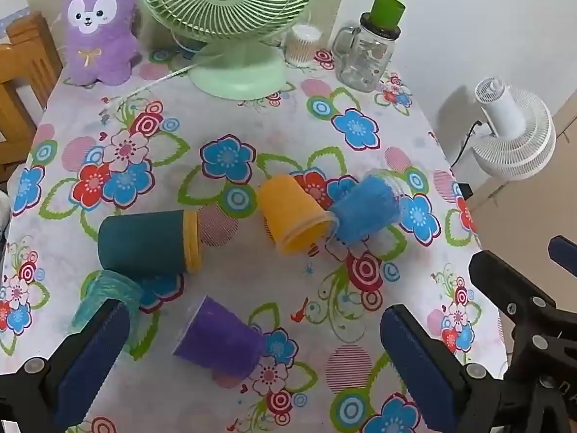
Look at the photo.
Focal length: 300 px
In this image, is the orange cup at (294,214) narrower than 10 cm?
Yes.
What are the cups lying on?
A table with a floral cover
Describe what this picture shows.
A black gripper is held over a table where several colourful cups lie on their sides, with a green fan, a purple plush toy and a glass jar behind them.
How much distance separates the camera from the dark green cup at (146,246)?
29.1 cm.
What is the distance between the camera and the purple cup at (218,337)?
25.1 cm.
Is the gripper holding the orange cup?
No, it isn't
